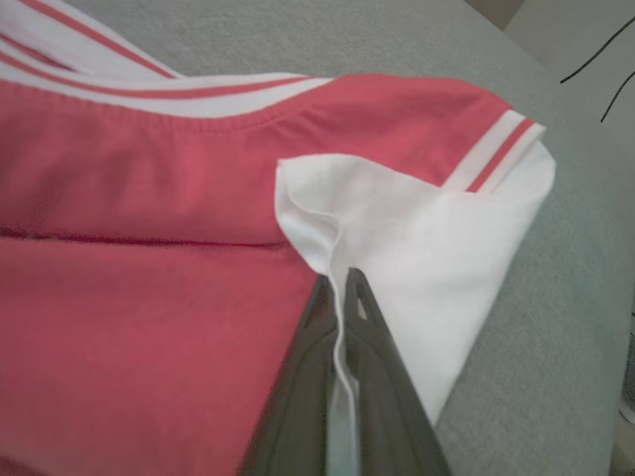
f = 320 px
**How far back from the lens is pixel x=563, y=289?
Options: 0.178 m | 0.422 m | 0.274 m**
0.178 m

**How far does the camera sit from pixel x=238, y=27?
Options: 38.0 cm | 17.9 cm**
17.9 cm

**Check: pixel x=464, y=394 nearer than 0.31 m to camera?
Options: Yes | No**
Yes

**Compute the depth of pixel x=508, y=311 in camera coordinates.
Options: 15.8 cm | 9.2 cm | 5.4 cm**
15.8 cm

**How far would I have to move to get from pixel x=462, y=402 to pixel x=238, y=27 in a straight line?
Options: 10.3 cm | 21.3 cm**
21.3 cm

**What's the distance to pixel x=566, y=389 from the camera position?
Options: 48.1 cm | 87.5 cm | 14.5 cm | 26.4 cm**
14.5 cm

